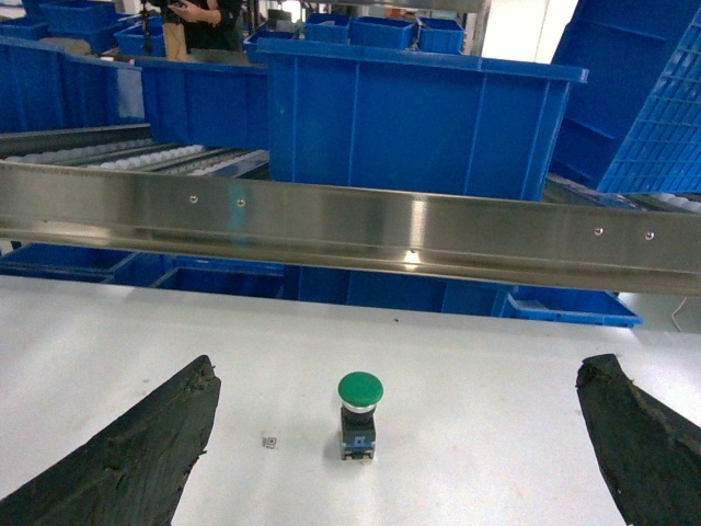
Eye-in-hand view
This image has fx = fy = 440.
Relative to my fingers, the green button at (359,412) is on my left.
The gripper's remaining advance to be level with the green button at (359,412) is 0.181 m.
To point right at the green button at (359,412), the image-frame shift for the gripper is down.
